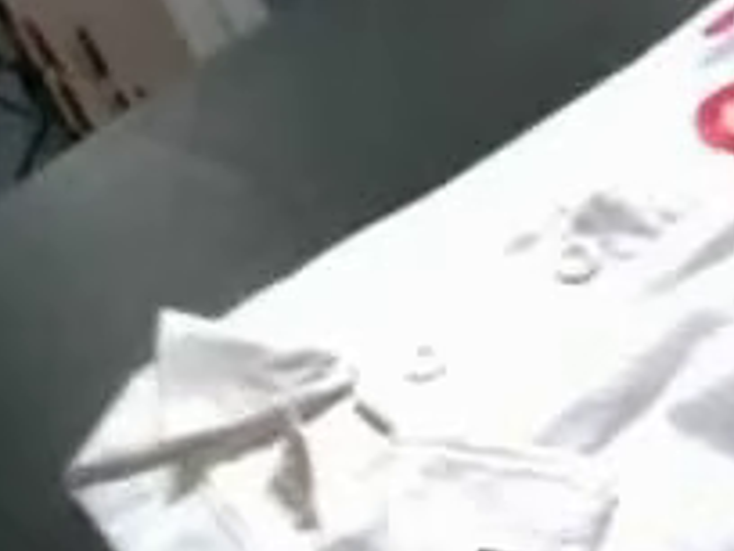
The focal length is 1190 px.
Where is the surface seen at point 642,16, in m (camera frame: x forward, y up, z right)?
(0.488, 0.102, 0.107)

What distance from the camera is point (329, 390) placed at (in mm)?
315

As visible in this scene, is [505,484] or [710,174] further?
[710,174]

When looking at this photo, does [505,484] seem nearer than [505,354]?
Yes

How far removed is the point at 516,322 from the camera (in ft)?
1.038

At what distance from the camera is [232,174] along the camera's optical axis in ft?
1.693

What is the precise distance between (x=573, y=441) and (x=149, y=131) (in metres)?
0.363

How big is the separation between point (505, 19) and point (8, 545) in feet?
1.022

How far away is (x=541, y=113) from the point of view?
46.0 centimetres

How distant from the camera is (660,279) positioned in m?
0.309

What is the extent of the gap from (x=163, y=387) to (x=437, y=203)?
108 millimetres

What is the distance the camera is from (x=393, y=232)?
380mm

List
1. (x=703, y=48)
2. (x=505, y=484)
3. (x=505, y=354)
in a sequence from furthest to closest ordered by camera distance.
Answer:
(x=703, y=48), (x=505, y=354), (x=505, y=484)

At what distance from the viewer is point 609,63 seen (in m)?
0.469

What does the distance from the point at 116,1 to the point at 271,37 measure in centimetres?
91.1

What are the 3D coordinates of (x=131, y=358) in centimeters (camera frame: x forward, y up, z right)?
(43.1, -3.1, -8.8)

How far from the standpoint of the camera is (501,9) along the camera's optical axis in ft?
1.783

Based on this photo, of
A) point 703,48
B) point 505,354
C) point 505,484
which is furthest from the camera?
point 703,48

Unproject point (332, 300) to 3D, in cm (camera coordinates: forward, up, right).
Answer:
(35.8, -0.8, -1.1)

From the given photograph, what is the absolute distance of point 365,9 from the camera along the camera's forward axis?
603 millimetres

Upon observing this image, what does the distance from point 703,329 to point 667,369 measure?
0.048 feet

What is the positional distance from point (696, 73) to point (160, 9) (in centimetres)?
109.3
